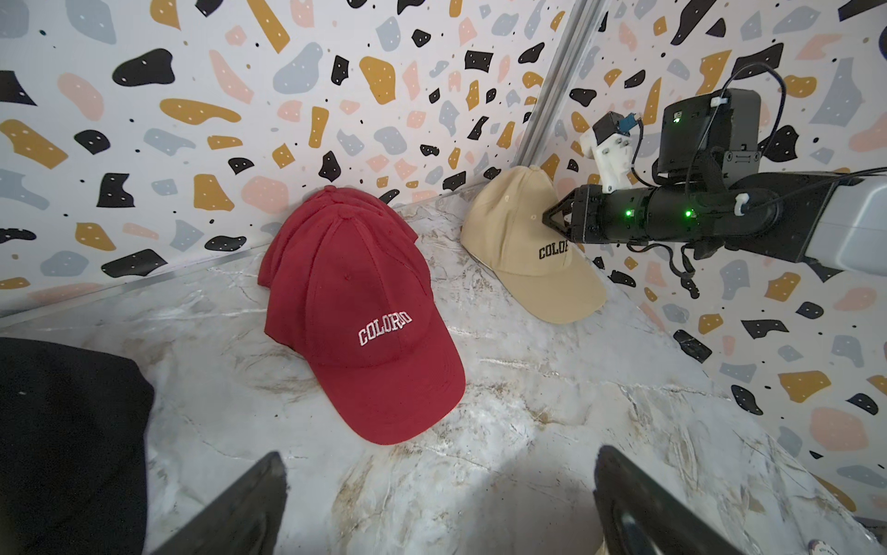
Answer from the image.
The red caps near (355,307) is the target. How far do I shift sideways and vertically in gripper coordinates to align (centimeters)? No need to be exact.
8 centimeters left, 7 centimeters down.
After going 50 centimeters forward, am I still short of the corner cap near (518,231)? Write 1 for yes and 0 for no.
0
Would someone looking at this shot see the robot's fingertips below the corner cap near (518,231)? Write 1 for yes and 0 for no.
1.
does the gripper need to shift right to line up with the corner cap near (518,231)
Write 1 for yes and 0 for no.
1
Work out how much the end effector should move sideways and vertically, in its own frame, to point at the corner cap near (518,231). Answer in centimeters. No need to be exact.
12 centimeters right, 5 centimeters down.
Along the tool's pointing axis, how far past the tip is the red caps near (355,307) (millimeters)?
About 213 millimeters.
